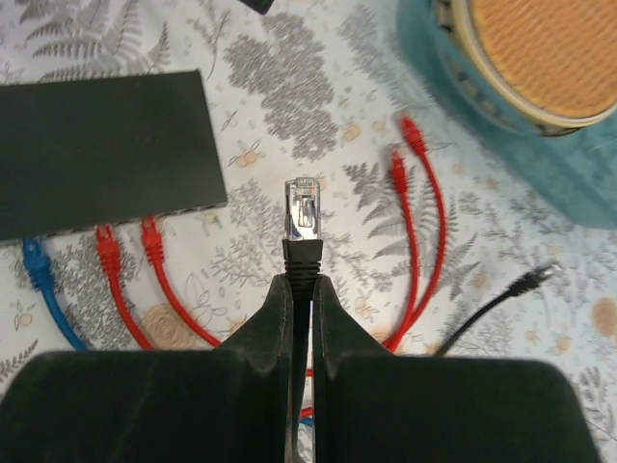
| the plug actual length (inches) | 0.9 |
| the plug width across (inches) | 0.5 |
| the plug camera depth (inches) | 5.2 |
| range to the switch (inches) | 9.9 |
